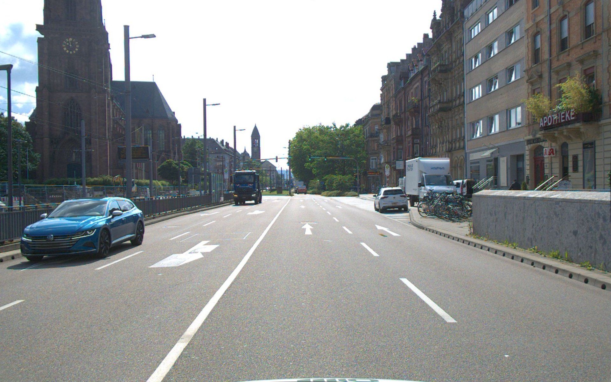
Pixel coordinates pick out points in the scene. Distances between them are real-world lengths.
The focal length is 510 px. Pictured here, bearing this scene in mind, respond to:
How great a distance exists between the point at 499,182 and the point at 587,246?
34196 mm

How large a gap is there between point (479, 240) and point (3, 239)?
42.9ft

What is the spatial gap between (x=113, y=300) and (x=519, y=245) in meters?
9.61

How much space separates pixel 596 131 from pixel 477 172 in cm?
1949

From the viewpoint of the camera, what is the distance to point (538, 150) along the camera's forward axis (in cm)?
3403

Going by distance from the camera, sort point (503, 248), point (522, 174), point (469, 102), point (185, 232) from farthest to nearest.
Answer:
1. point (469, 102)
2. point (522, 174)
3. point (185, 232)
4. point (503, 248)

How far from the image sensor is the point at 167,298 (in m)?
7.57

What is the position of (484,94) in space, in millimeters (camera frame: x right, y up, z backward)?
(15576, 7929, -45943)

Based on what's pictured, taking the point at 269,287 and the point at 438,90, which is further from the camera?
the point at 438,90

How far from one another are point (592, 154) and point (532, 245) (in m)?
20.2

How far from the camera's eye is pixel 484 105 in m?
45.6

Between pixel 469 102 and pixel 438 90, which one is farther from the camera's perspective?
pixel 438 90

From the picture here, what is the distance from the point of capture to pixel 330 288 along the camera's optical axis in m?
8.24

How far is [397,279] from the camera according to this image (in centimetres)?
910

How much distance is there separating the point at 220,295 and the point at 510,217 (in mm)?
8712

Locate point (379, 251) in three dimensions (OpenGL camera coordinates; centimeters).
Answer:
(175, -156, -1313)

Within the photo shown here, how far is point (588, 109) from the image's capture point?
2880cm

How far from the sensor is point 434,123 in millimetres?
60054

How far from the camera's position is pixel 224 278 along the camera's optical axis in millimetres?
9184

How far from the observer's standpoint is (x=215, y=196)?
47.9 m

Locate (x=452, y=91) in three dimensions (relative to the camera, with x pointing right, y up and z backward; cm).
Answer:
(1522, 985, -5522)

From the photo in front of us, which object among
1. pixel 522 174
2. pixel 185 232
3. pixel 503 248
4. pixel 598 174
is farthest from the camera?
pixel 522 174

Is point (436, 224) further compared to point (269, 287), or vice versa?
point (436, 224)
